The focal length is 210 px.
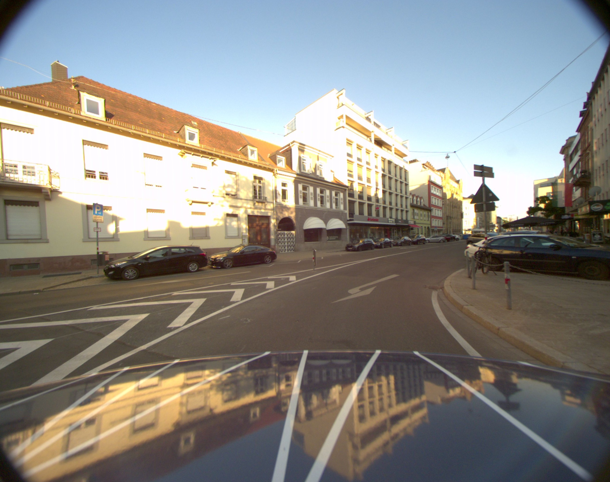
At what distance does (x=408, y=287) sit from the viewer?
7555 mm

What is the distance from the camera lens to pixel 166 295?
22.9 ft

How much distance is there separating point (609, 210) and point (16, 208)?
37.0 metres

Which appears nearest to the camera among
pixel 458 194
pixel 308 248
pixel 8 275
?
pixel 8 275

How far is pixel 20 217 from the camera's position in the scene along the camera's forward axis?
34.4 feet

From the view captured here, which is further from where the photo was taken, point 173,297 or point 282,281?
point 282,281

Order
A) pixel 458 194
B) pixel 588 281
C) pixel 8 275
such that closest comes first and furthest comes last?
pixel 588 281 → pixel 8 275 → pixel 458 194

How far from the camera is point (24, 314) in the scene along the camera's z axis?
18.0 feet

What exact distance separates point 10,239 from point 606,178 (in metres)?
43.1

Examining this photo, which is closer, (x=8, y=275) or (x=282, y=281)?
(x=282, y=281)

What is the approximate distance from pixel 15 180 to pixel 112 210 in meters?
3.65

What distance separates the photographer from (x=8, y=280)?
10.1m

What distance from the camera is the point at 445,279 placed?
854 centimetres

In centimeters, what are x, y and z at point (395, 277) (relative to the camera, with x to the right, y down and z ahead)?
(378, 145, 909)

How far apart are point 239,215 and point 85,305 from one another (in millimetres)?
12829

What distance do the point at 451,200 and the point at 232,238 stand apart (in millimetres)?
79011

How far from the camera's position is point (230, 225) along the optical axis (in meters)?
18.1

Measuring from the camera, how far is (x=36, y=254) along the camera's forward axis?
1071 cm

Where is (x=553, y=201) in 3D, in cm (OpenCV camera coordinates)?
(3470, -590, 3008)

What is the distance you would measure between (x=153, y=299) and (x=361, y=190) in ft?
103

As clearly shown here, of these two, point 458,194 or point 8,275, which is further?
point 458,194

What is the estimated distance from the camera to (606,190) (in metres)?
19.7

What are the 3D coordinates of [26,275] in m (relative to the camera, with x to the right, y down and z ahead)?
(-13.68, 1.55, 10.49)
